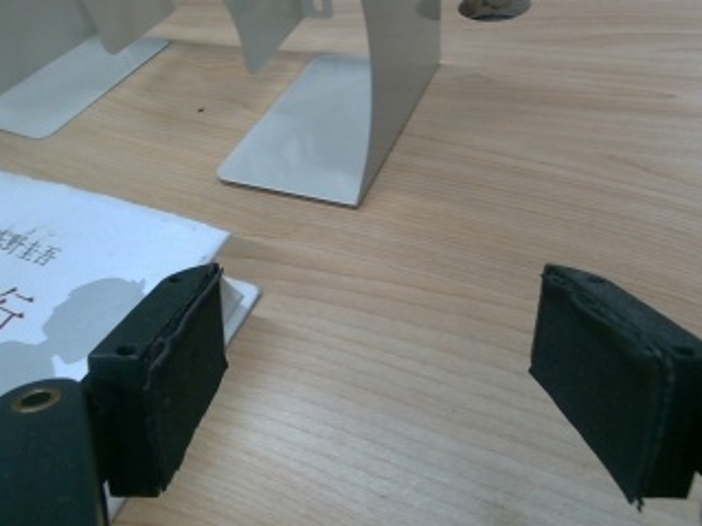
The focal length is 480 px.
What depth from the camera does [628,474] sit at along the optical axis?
71 mm

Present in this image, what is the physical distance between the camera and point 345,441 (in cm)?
15.5

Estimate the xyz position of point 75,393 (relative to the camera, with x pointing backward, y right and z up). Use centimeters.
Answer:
(-6.2, -3.7, -1.7)

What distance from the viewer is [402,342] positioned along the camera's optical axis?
0.174 meters

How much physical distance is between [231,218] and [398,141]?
0.308 ft

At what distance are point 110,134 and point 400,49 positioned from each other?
0.188 meters

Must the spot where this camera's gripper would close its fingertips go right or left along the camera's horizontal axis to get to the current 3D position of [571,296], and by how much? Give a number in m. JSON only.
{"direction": "right", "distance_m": 0.032}

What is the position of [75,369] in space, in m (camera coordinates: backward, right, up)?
(-0.131, -0.077, -0.030)

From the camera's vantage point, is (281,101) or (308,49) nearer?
(281,101)

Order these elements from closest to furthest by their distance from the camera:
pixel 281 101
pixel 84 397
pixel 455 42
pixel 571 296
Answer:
pixel 84 397, pixel 571 296, pixel 281 101, pixel 455 42

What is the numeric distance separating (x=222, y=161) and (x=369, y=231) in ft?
0.330

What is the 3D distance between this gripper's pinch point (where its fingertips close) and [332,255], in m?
0.094

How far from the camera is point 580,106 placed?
0.246 m

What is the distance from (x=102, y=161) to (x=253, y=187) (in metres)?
0.107

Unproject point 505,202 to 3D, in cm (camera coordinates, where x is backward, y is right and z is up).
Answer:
(-21.0, 6.7, 2.6)

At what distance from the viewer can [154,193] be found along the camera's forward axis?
0.816 feet

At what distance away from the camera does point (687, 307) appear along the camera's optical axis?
0.550 ft

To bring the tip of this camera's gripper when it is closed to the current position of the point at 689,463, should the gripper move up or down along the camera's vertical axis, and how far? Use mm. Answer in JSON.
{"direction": "down", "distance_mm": 22}

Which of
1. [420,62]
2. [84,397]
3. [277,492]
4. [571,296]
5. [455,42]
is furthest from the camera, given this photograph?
[455,42]

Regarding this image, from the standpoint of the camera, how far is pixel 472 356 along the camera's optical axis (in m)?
0.167

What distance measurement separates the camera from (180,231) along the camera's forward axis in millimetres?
165

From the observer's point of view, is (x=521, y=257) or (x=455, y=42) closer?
(x=521, y=257)

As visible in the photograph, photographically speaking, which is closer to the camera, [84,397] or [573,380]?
[84,397]

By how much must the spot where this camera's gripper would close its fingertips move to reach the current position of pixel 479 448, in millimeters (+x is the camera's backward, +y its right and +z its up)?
(-36, 34, -51)

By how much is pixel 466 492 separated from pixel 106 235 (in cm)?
14.7

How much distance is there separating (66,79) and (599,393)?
405 mm

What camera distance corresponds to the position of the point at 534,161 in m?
0.225
